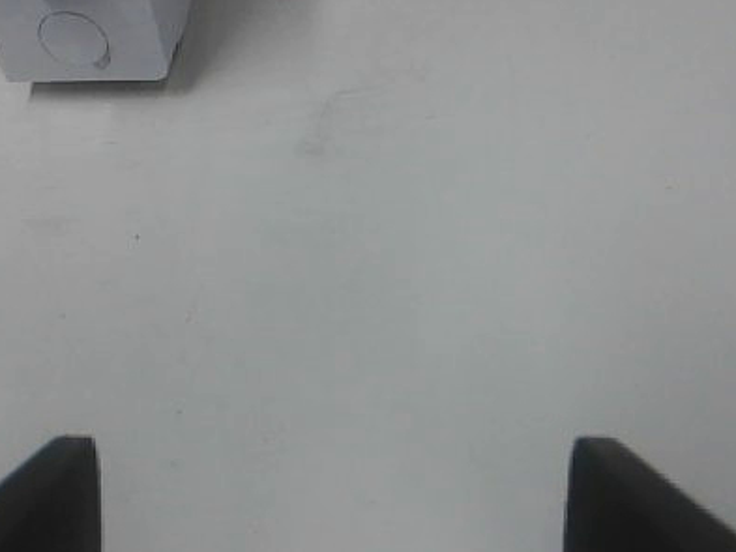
Side offset from my fingertips to the round button at (75,38) (centimeters)? left by 13.0
How far from the camera would you say the round button at (75,38) is (centimeters)? Digits only. 49.9
In the tool frame, what's the up-or-down component of the offset to the round button at (75,38) from the tool axis (centimeters)? up by 0.3
